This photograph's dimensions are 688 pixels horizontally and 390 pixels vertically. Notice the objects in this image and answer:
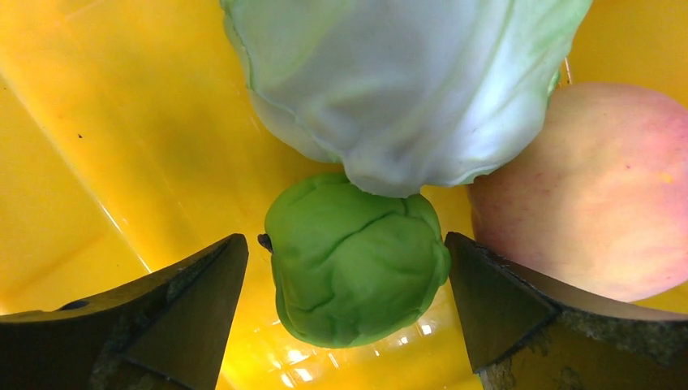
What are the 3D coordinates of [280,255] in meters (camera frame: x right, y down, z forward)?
(-0.021, 0.018, 0.111)

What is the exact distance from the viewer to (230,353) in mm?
190

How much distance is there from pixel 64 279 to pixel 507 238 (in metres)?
0.163

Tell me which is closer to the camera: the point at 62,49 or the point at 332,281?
the point at 332,281

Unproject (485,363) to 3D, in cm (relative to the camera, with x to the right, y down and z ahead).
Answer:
(4.2, 5.0, 10.7)

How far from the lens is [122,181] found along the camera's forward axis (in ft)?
0.524

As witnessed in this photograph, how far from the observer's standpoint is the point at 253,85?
0.285ft

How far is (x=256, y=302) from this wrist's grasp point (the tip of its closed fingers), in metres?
0.067

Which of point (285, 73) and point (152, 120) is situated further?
point (152, 120)

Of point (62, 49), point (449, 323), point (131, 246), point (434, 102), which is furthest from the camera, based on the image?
point (449, 323)

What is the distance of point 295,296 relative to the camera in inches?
4.31

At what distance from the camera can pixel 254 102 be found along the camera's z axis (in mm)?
94

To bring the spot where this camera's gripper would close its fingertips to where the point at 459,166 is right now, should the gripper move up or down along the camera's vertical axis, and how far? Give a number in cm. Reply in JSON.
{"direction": "up", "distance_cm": 2.6}

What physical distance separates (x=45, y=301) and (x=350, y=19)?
5.49 inches

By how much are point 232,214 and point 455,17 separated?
0.438ft

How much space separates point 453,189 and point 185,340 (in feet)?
0.425

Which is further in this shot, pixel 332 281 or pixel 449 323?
pixel 449 323

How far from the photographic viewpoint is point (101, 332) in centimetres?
6.3

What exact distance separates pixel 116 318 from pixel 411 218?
0.261 ft

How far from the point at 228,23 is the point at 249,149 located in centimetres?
7.5

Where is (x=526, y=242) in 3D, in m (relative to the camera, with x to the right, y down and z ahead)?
(0.058, 0.014, 0.112)

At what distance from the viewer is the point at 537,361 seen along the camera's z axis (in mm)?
78

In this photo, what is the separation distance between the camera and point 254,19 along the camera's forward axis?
8.1 centimetres

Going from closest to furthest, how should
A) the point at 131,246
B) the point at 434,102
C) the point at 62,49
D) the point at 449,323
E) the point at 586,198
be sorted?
the point at 434,102 < the point at 586,198 < the point at 62,49 < the point at 131,246 < the point at 449,323

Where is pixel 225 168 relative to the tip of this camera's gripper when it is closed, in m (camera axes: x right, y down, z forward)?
(-0.055, -0.032, 0.011)

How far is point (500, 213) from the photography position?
116 millimetres

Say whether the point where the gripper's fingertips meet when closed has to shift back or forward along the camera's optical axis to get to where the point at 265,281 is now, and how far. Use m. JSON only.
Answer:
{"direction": "forward", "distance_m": 0.030}
